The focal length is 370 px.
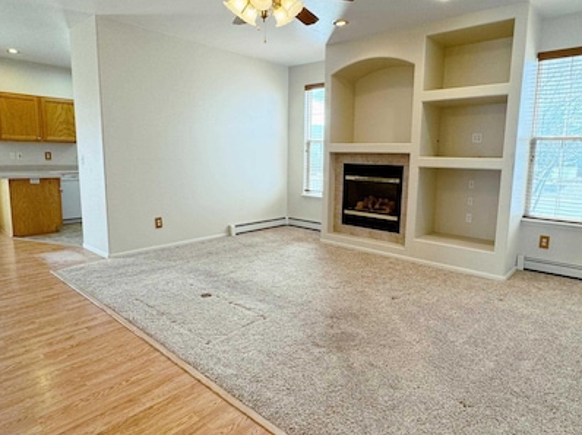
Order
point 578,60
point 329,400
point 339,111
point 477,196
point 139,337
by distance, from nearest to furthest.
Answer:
point 329,400
point 139,337
point 578,60
point 477,196
point 339,111

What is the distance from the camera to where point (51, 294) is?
3316mm

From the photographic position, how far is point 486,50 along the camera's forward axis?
3.87 metres

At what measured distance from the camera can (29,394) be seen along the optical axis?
1.97 metres

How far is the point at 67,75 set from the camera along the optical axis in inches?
258

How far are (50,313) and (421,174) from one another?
376 cm

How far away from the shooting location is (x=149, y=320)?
2.78 meters

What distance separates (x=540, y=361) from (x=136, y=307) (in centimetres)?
286

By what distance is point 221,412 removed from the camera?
1.83 m

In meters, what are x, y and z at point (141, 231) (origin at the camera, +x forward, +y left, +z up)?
(4.60, 1.81, -0.16)

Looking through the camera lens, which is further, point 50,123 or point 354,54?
point 50,123

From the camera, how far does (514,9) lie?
3250 millimetres

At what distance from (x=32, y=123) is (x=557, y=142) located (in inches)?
289

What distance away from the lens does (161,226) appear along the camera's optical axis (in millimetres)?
4791

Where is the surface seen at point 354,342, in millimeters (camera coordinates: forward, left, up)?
(2418, -427, -815)

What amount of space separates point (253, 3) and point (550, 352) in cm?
296

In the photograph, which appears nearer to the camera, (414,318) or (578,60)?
(414,318)

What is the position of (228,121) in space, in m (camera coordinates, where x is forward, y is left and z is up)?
(5.32, 0.88, 1.39)

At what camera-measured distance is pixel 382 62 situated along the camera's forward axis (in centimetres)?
452

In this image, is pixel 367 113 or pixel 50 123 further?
pixel 50 123

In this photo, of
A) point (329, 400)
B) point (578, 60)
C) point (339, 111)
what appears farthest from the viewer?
point (339, 111)

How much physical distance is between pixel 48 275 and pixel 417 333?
11.6ft

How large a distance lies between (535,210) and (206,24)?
13.5ft
